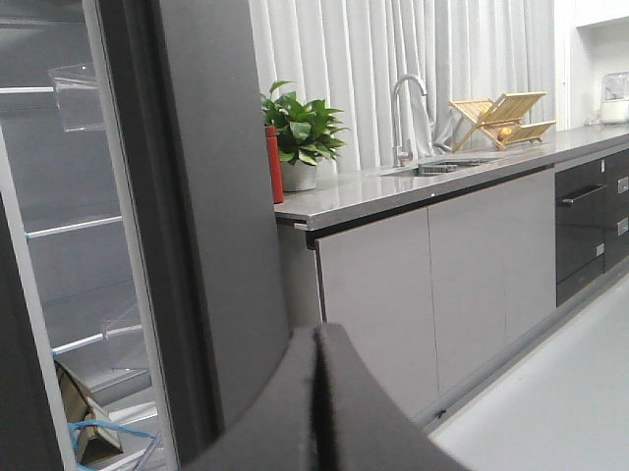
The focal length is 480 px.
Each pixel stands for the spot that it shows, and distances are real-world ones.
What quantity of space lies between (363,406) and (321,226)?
47.35 inches

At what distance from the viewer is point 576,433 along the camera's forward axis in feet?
5.151

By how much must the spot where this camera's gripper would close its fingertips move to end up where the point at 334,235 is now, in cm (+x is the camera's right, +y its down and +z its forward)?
(4.4, -0.3, 120.4)

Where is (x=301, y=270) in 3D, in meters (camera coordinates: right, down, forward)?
(-0.047, 0.124, 1.319)

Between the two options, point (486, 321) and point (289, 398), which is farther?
point (486, 321)

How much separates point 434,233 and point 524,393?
2.338 ft

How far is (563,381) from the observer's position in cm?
183.4

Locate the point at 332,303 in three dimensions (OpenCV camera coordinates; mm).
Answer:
(40, 219, 1339)

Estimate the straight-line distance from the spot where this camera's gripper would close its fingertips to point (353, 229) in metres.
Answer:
1.253

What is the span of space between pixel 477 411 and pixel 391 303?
1.876 ft

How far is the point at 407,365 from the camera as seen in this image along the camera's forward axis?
1.555 meters

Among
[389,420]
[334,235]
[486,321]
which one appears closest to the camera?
[389,420]

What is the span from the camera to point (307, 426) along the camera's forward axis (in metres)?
0.077

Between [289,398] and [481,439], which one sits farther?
[481,439]

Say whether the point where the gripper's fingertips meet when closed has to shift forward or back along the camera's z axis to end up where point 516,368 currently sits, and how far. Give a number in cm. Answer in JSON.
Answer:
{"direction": "forward", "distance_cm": 182.4}

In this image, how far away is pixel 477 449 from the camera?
1529 millimetres

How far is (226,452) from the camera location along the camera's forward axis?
0.068m

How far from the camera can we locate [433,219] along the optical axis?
5.316 feet

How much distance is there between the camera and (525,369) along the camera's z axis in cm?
192.7

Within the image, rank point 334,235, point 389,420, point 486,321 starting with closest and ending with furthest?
point 389,420 → point 334,235 → point 486,321

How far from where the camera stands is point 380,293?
57.57 inches

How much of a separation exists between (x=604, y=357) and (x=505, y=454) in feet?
2.493

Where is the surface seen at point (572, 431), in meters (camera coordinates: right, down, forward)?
(0.827, 0.672, 1.581)

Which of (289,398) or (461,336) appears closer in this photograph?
(289,398)

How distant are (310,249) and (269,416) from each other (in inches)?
47.33

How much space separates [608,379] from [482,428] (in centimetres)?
59.1
